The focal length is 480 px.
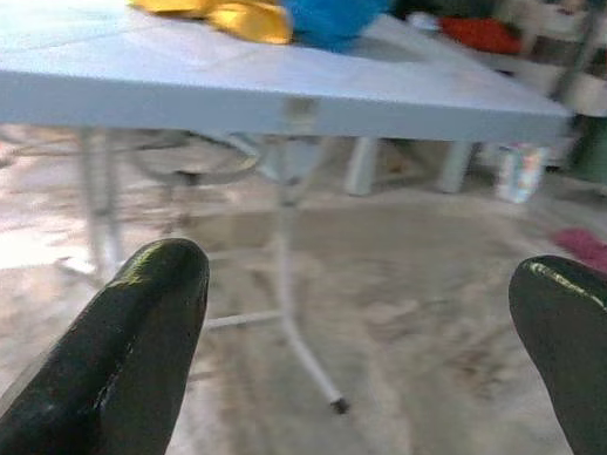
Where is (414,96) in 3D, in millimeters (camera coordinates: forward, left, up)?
(490, -115, 135)

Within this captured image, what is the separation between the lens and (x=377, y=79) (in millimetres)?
517

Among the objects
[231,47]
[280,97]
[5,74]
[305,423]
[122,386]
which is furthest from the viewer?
[305,423]

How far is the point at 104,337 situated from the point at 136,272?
1.8cm

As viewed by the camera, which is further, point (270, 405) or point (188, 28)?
point (270, 405)

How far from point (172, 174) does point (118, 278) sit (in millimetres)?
856

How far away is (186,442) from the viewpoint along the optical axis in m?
0.89

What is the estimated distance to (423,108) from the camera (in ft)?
1.57

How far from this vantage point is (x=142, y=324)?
0.07 metres

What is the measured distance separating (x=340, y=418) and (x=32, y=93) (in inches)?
32.54

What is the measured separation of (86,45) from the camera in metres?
0.43

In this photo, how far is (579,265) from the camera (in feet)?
0.27

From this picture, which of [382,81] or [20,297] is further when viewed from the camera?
[20,297]

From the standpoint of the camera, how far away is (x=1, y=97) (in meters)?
0.36

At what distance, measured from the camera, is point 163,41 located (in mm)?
488

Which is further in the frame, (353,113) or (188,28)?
(188,28)

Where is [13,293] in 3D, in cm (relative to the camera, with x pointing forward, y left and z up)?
(111.2, 65.1, -15.0)

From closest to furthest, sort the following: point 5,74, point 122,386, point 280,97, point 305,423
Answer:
point 122,386 < point 5,74 < point 280,97 < point 305,423

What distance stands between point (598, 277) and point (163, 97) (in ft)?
1.22

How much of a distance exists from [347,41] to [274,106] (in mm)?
208

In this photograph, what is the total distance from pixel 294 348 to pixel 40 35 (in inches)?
29.79

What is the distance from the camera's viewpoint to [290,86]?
0.44 metres

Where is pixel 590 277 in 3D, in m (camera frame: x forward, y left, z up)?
(0.077, -0.048, -0.008)
